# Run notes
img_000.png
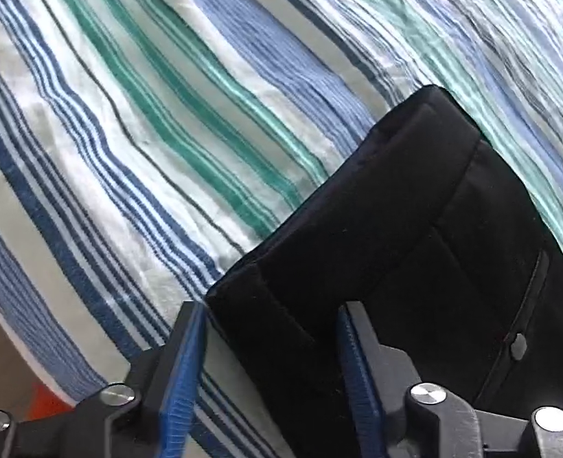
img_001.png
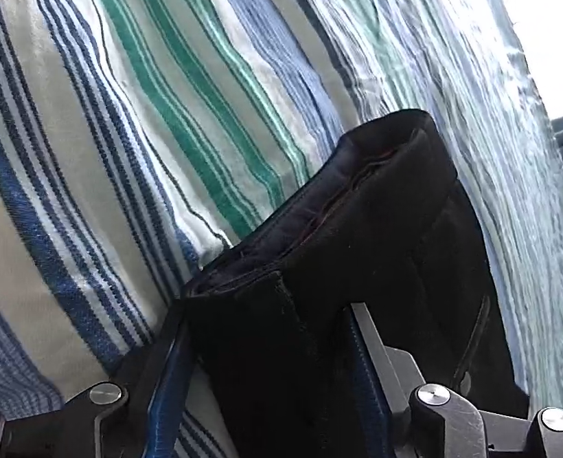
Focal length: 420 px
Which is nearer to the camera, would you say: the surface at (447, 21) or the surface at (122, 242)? The surface at (122, 242)
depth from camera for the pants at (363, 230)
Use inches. About 5.5 inches
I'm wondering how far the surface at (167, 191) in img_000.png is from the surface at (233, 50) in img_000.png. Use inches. About 3.9 inches
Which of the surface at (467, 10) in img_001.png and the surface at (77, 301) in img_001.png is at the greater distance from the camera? The surface at (467, 10) in img_001.png
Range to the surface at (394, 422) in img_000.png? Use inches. About 3.0 inches
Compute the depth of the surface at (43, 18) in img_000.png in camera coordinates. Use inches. About 7.1 inches
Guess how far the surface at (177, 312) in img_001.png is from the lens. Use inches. About 4.6 inches
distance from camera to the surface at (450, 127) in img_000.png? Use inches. About 7.5 inches
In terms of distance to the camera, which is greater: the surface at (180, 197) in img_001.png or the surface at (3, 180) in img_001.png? The surface at (180, 197) in img_001.png
